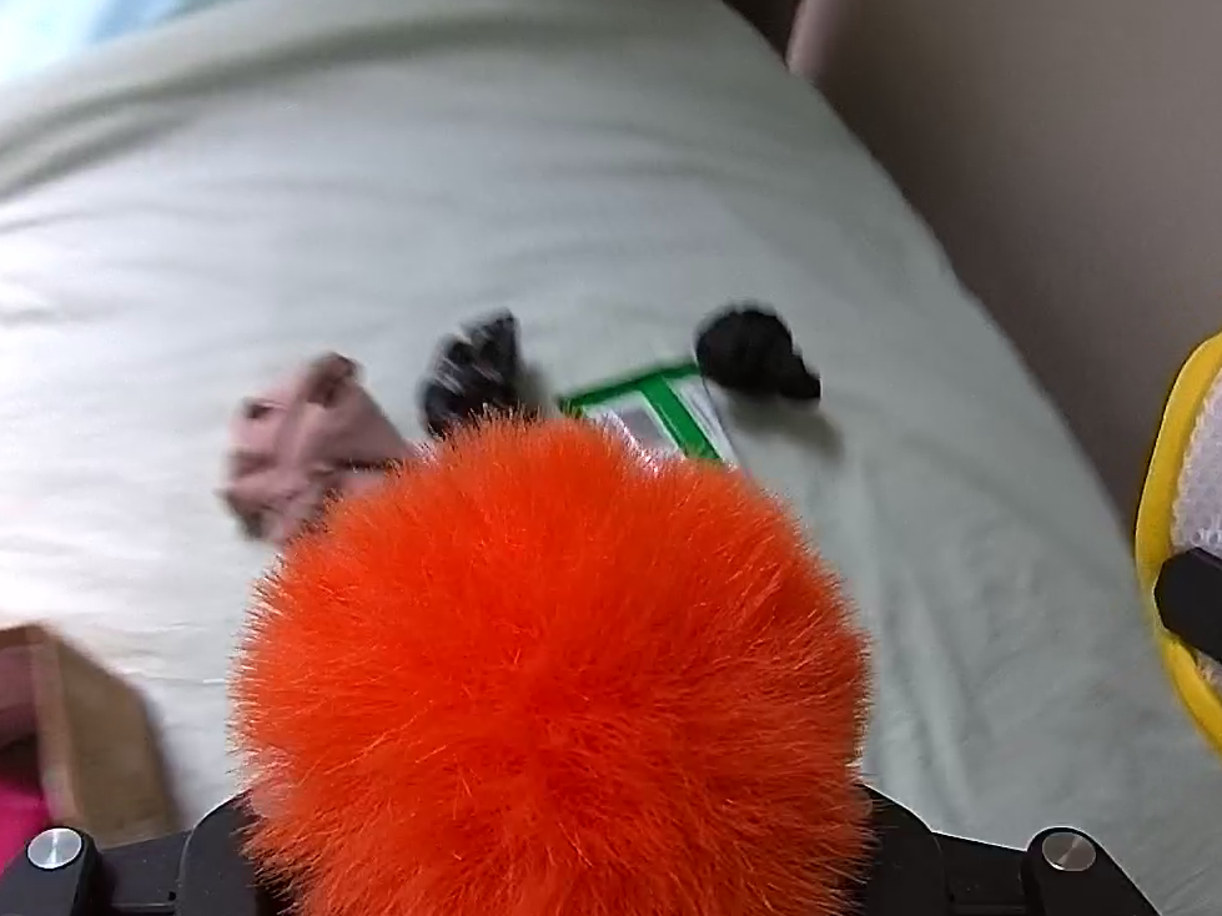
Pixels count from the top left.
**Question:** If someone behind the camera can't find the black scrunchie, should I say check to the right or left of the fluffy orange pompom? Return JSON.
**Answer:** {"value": "right"}

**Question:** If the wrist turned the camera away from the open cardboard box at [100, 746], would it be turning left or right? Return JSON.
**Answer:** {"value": "right"}

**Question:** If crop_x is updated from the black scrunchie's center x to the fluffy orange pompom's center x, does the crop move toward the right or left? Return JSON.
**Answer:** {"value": "left"}

